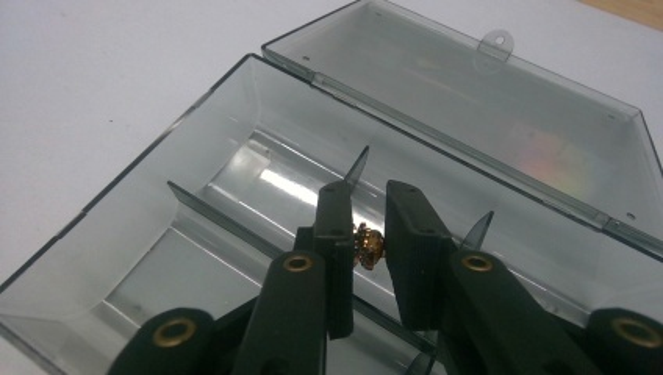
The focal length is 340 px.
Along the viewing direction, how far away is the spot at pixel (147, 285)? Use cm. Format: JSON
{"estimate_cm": 14.0}
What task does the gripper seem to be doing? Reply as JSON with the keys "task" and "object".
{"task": "picking up or placing a small item in a divided box", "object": "small gold-coloured ornate piece"}
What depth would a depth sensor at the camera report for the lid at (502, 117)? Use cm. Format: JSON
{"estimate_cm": 19.3}
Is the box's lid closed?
No, the lid is open.
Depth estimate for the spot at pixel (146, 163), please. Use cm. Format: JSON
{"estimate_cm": 12.0}
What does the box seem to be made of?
Clear, smoky-tinted plastic
